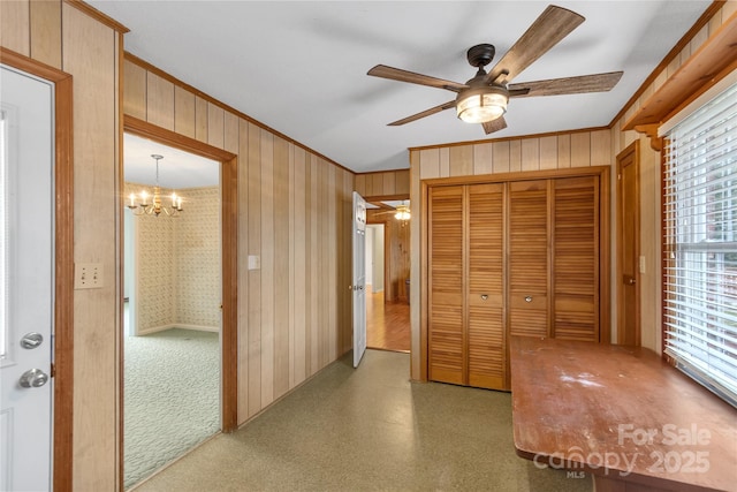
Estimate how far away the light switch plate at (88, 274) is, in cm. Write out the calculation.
Opposite edges: (74, 276), (103, 276)
True size ~ 12.5 cm
Size in the image = 103 - 74 = 29 px
Focal length ~ 320 px
Depth = focal length * true size / size in the image = 320 * 12.5 / 29 = 137.9 cm
